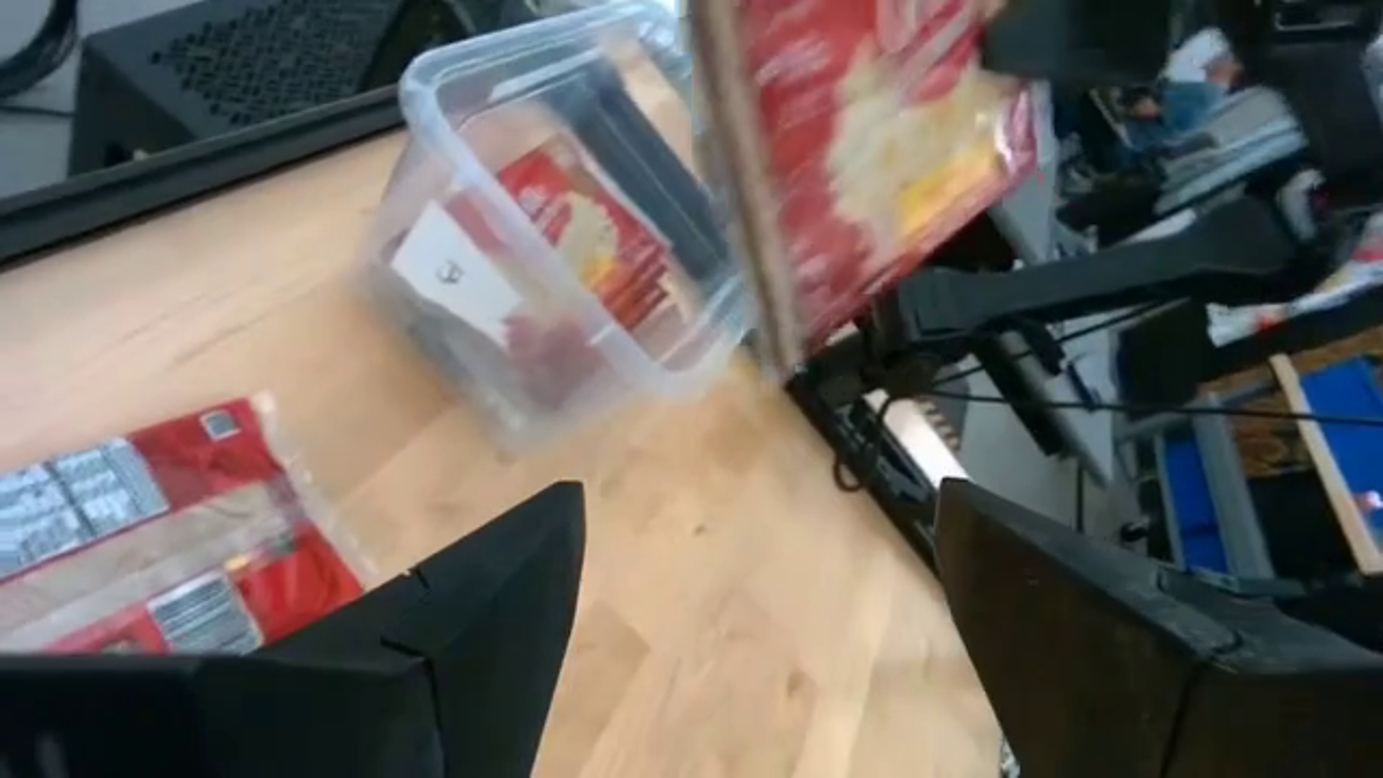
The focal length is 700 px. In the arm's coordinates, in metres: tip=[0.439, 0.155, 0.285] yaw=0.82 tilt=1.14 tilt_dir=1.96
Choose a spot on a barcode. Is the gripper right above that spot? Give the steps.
Barcode: pixel (199, 614)
Spot straight below the gripper: (258, 748)
Offset right in the image ≈ -0.040 m
Offset up in the image ≈ 0.042 m
Image right, in the arm's axes = (cos(yaw), sin(yaw)) = (cos(0.82), sin(0.82)) = (0.682, 0.731)
Image up, in the arm's axes = (-sin(yaw), cos(yaw)) = (-0.731, 0.682)
Move = offset right × image right + offset up × image up = -0.040 × (0.682, 0.731) + 0.042 × (-0.731, 0.682) = (-0.058, -0.001) m
Target = tip + move = (0.439, 0.155) + (-0.058, -0.001) = (0.381, 0.154) m
Length of the move = √((-0.058)² + (-0.001)²) = 0.058 m
Lined up (within 0.02 m)? 0.058 ≥ 0.02, so no
